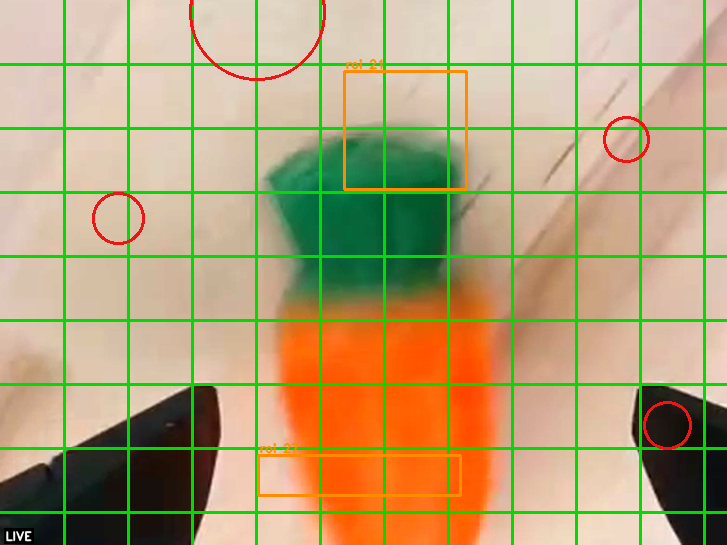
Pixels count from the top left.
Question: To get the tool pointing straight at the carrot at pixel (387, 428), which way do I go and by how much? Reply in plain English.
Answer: Jog 0.3 inches to the left and 0.0 inches down.

